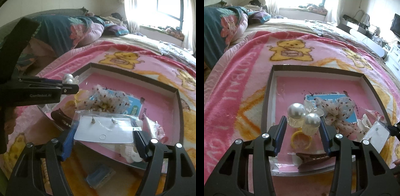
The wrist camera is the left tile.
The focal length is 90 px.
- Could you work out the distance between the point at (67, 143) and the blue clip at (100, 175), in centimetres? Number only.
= 7.5
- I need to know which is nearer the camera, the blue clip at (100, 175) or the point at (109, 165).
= blue clip at (100, 175)
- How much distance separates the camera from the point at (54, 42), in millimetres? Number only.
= 368
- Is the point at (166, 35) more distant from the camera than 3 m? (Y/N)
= N.
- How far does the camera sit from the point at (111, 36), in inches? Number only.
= 38.4
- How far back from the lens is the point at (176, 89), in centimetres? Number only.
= 19.4
